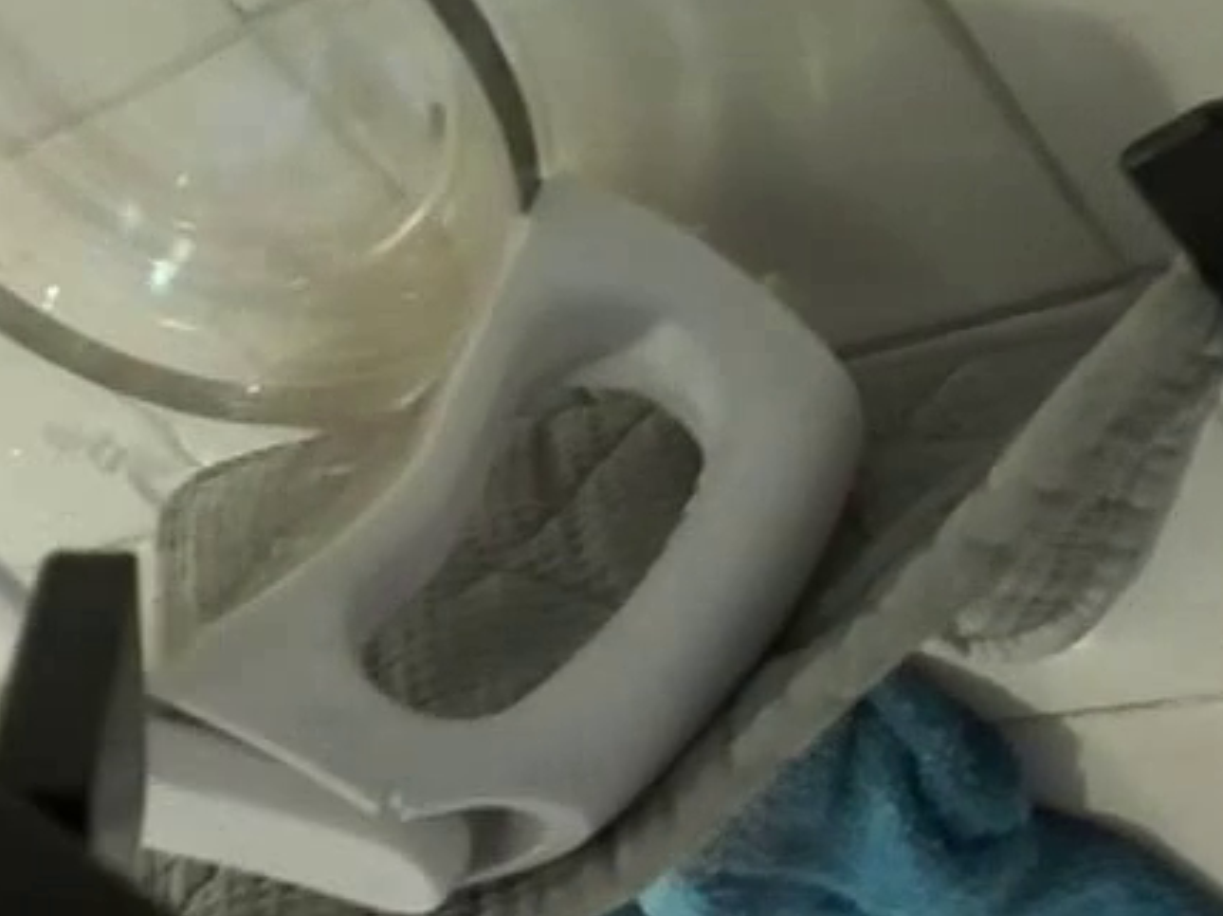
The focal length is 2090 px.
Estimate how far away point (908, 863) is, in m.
0.434
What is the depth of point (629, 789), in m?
0.252
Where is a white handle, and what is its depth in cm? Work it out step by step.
Location: (632, 314)
Endpoints: (410, 449), (718, 701)
Size in the image = √((718 - 410)² + (701 - 449)²) = 398 px
Physical size ≈ 4.9 cm
Distance from the camera = focal length · physical size / size in the image = 2090 · 4.9 / 398 = 25.7 cm
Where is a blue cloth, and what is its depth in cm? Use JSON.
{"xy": [897, 888], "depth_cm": 43.9}
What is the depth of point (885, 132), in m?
0.344
